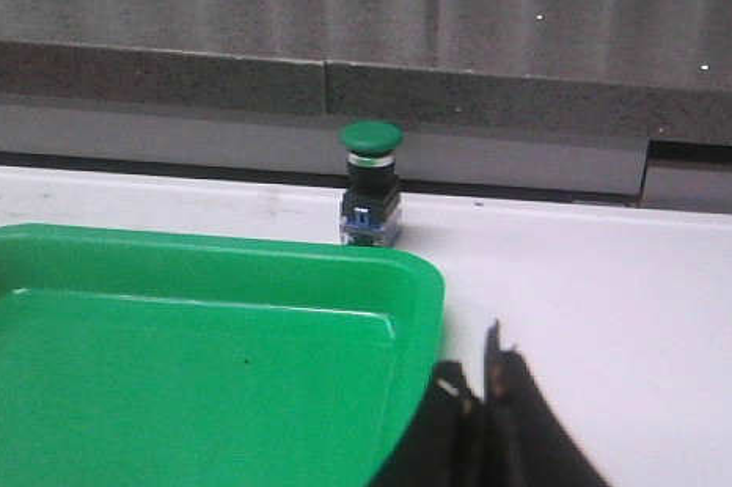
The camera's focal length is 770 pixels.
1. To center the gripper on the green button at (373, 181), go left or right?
Should be left.
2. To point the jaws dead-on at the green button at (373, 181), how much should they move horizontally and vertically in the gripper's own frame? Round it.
Go 6 cm to the left and 8 cm down.
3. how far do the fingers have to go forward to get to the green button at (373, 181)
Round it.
Roughly 34 cm.
